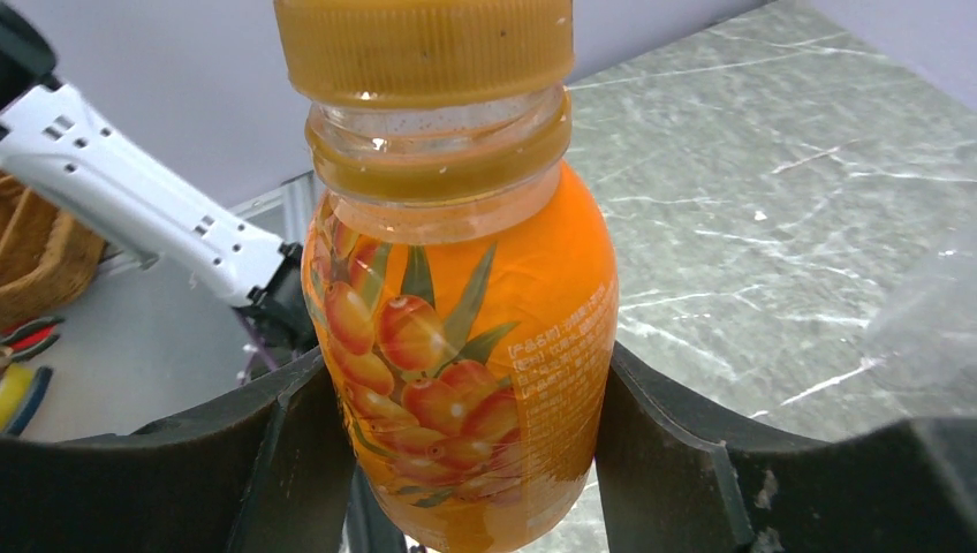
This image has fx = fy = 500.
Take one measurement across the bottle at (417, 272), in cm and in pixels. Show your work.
Actual span ≈ 5.5 cm
Endpoints: (303, 284), (613, 254)
Span in the image = sqrt((613 - 303)^2 + (284 - 254)^2) = 311 px
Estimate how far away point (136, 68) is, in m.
0.550
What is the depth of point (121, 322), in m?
0.656
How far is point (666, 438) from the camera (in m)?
0.075
